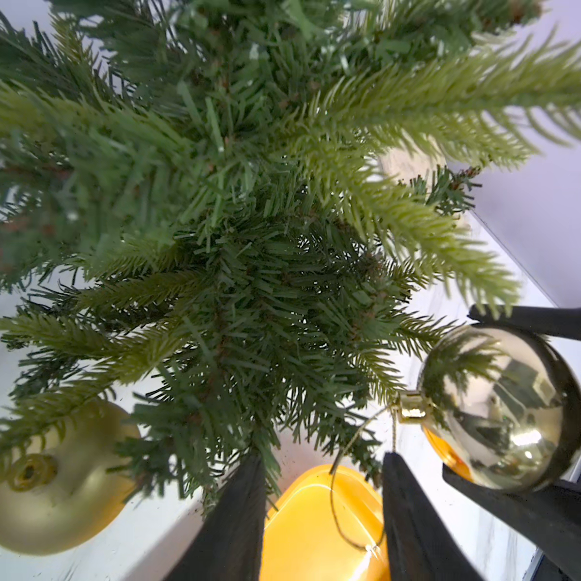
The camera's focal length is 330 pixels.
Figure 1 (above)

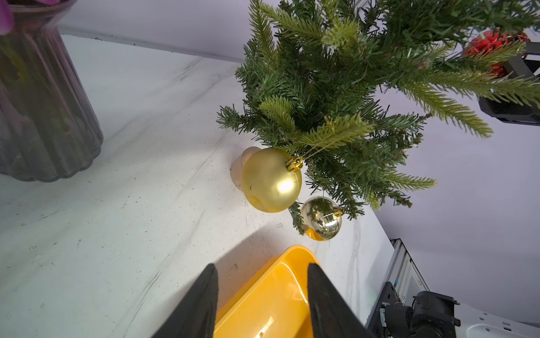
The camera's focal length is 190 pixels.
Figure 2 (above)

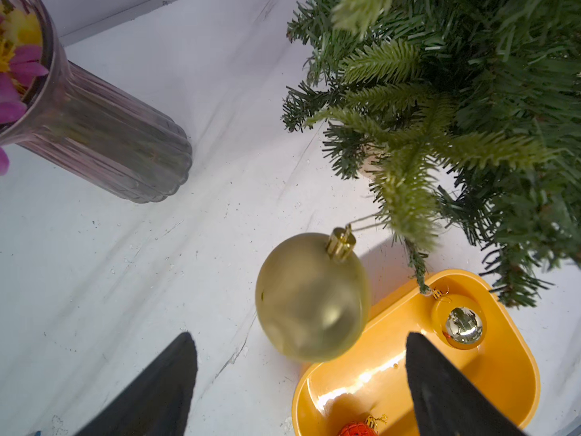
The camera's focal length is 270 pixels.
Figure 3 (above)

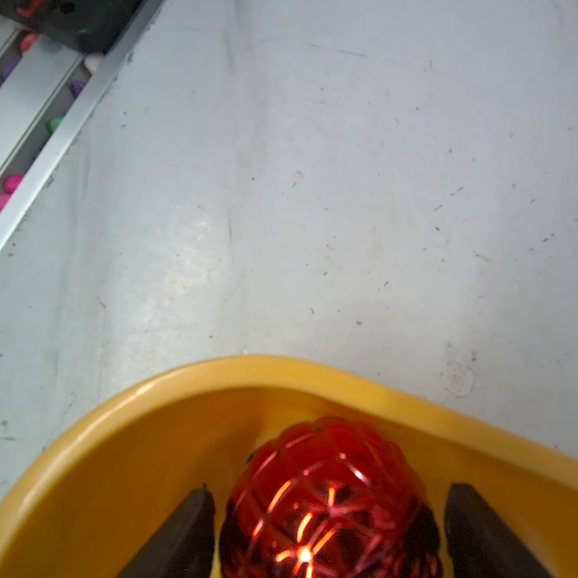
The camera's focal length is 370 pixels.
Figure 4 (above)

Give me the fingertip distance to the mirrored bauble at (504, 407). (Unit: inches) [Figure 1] Around 2.4 inches to the mirrored bauble at (504, 407).
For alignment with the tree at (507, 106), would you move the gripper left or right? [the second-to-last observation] Easy: right.
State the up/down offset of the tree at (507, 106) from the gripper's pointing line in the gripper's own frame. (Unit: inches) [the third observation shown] You need 2.6 inches up.
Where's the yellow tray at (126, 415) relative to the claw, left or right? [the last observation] For the yellow tray at (126, 415), it's left.
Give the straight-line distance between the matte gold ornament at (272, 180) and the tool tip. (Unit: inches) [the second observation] It measures 2.9 inches.
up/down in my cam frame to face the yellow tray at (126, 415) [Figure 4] That's a move up.
